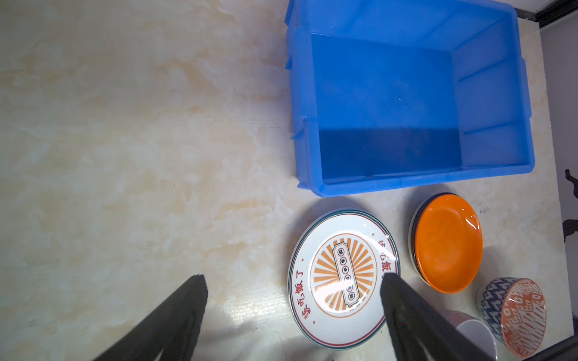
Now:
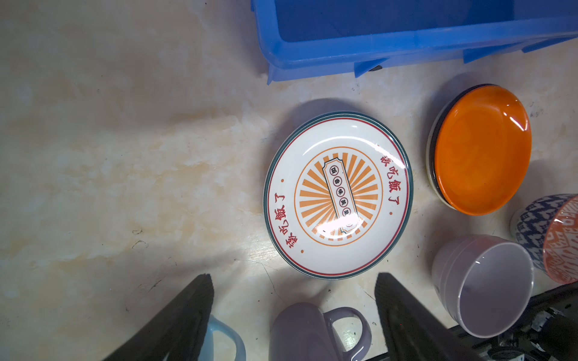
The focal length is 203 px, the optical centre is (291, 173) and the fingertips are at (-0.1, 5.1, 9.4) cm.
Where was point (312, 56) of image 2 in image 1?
[341, 193]
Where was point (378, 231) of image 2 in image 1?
[374, 305]
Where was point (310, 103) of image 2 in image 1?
[324, 199]
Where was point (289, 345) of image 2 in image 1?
out of view
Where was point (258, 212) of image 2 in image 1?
[279, 284]
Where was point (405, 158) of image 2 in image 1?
[393, 245]
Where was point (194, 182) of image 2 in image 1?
[233, 257]
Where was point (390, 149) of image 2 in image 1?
[382, 238]
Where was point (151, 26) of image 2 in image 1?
[220, 142]
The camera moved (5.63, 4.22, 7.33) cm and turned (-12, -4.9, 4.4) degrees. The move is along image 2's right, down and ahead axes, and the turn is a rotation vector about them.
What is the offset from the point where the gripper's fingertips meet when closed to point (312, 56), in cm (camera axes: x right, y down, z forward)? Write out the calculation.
In image 1: (341, 193)
Lens distortion: small, but non-square pixels can throw off triangulation
Estimated depth ≈ 13.2 cm
Right of the camera ≈ 1.4 cm
Down from the camera ≈ -7.1 cm
From the fingertips = (right, down, depth) − fingertips = (1.4, -7.1, 13.2) − (-0.1, 5.1, 9.4) = (1.5, -12.2, 3.8) cm
Between the fingers? no
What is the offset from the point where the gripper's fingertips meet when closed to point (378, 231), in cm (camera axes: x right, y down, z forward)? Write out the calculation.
In image 1: (374, 305)
Lens distortion: small, but non-square pixels can throw off triangulation
Estimated depth ≈ 26.3 cm
Right of the camera ≈ 11.3 cm
Down from the camera ≈ 7.1 cm
From the fingertips = (right, down, depth) − fingertips = (11.3, 7.1, 26.3) − (-0.1, 5.1, 9.4) = (11.4, 2.0, 16.9) cm
Between the fingers? no
